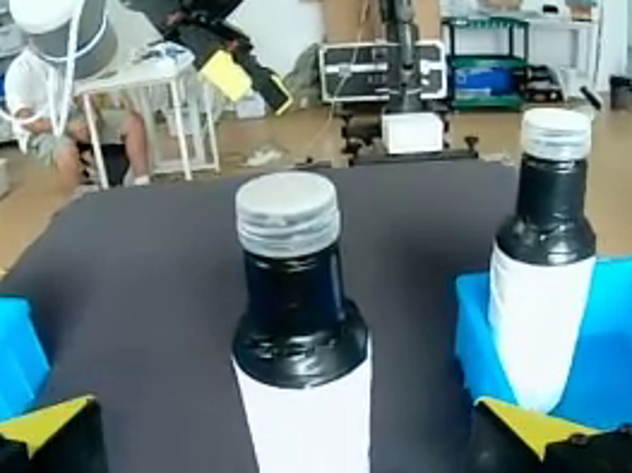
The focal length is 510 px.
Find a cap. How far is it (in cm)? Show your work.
Position in the image: (284, 210)
Opposite edges: (236, 222), (336, 208)
Size in the image = sqrt((336 - 236)^2 + (222 - 208)^2) = 101 px
Real size: about 3.8 cm
Distance from the camera = focal length * real size / size in the image = 510 * 3.8 / 101 = 19.2 cm
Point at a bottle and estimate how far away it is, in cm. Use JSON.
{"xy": [546, 246], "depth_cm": 25.7}
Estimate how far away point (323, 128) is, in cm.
361.6
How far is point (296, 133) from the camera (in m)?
3.536
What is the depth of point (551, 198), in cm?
25.1
